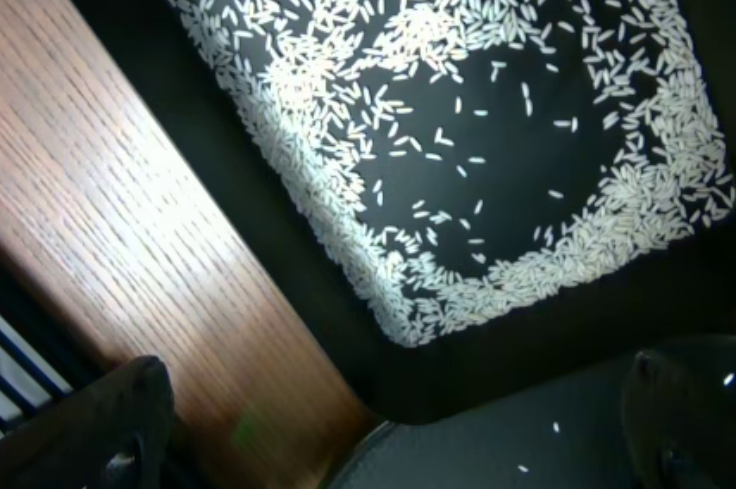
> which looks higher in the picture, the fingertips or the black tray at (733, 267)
The black tray at (733, 267)
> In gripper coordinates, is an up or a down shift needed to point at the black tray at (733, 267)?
Down
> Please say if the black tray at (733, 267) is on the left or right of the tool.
right
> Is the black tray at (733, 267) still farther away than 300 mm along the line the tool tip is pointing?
Nope
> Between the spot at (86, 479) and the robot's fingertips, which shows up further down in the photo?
The spot at (86, 479)
